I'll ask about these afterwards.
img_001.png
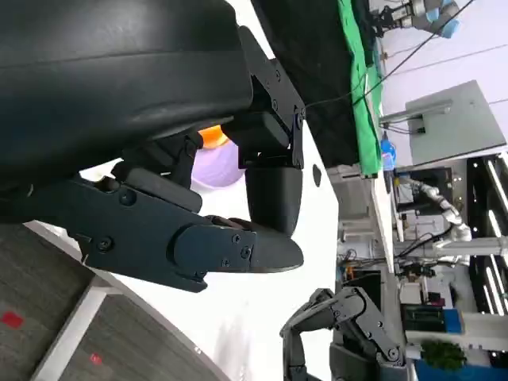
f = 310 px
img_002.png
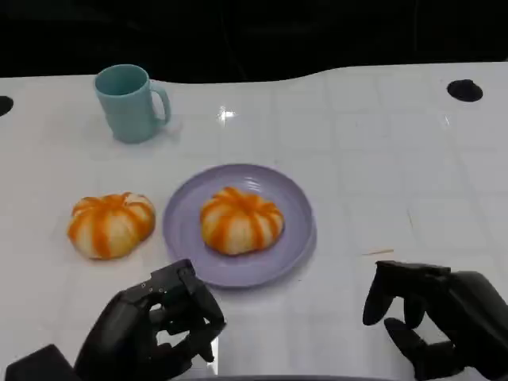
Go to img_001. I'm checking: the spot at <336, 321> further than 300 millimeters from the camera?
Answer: No
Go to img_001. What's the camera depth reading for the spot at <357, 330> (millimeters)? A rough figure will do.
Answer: Somewhere near 214 millimeters.
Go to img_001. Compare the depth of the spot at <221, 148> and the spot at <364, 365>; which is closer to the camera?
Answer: Closer: the spot at <364, 365>
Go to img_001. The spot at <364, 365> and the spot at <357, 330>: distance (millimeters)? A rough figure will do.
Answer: That's roughly 29 millimeters.
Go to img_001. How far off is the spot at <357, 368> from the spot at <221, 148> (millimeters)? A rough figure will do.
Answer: About 254 millimeters apart.
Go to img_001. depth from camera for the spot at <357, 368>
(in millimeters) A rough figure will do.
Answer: It's about 222 millimeters away.
